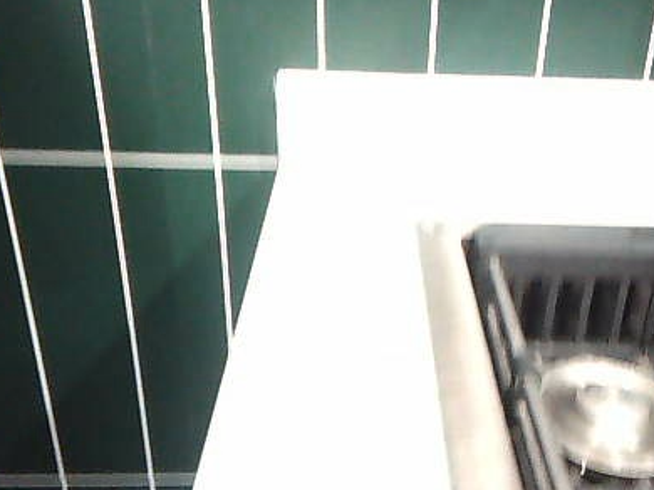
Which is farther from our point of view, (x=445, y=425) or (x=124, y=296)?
(x=124, y=296)

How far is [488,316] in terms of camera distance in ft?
1.232

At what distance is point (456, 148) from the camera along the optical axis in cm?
55.3

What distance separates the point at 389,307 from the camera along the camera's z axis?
0.365 meters

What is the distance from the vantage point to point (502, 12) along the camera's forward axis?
521 mm

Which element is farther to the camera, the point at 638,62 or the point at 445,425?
the point at 638,62

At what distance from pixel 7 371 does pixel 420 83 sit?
0.413 meters

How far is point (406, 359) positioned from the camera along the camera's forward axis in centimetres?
32.5

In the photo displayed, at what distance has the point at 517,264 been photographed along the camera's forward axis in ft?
1.369

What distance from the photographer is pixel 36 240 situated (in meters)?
0.606

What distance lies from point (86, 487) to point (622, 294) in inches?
20.27

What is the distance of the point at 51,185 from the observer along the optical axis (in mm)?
586

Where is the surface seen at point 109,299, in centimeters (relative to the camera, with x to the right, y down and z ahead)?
(-17.2, 4.4, 62.5)

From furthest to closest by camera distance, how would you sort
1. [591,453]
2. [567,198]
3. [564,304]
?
[567,198] → [564,304] → [591,453]

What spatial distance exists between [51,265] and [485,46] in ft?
1.213

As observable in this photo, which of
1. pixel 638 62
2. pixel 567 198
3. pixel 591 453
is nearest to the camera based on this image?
pixel 591 453

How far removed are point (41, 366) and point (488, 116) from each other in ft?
1.368

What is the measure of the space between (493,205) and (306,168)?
0.134 m

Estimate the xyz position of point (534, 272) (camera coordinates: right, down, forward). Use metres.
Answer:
(0.116, 0.016, 0.419)

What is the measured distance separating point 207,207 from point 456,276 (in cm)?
25.8

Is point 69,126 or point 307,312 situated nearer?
point 307,312

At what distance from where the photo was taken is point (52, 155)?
576 millimetres

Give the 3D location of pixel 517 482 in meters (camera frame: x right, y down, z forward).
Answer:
(0.065, 0.082, 0.256)
